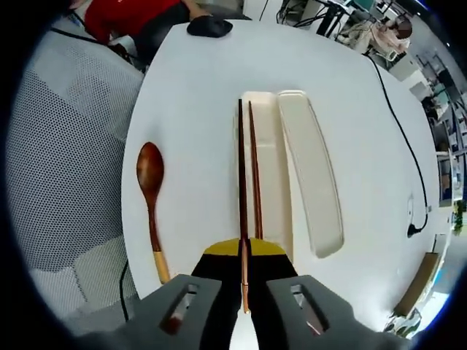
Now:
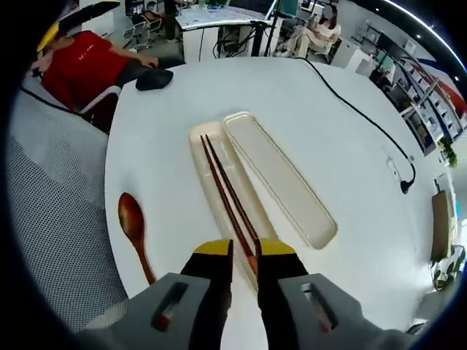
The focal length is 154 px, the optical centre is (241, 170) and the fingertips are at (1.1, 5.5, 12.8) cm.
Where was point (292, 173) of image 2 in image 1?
[328, 172]
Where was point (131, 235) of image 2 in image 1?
[146, 189]
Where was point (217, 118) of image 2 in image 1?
[271, 88]
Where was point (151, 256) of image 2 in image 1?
[160, 217]
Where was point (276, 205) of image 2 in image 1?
[301, 202]
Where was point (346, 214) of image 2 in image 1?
[355, 234]
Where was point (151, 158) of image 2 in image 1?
[187, 110]
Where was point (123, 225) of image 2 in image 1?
[140, 176]
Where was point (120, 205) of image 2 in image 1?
[141, 155]
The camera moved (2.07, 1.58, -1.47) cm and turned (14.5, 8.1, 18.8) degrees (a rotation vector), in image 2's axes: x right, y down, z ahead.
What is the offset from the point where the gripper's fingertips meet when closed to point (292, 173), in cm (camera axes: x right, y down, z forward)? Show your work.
Match in image 1: (328, 172)
Lens distortion: too large to triangulate
Depth by eye ≈ 21.0 cm
Right of the camera ≈ 7.3 cm
Down from the camera ≈ 0.4 cm
From the fingertips = (right, down, depth) − fingertips = (7.3, 0.4, 21.0) − (1.1, 5.5, 12.8) = (6.2, -5.1, 8.2) cm
If I closed now, would that point be between the fingertips? no
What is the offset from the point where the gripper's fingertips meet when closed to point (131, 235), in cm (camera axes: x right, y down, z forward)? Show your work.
Match in image 1: (146, 189)
Lens distortion: too large to triangulate
Depth by eye ≈ 14.1 cm
Right of the camera ≈ -13.5 cm
Down from the camera ≈ 8.1 cm
From the fingertips = (right, down, depth) − fingertips = (-13.5, 8.1, 14.1) − (1.1, 5.5, 12.8) = (-14.6, 2.6, 1.3) cm
If I closed now, would that point be between the fingertips? no
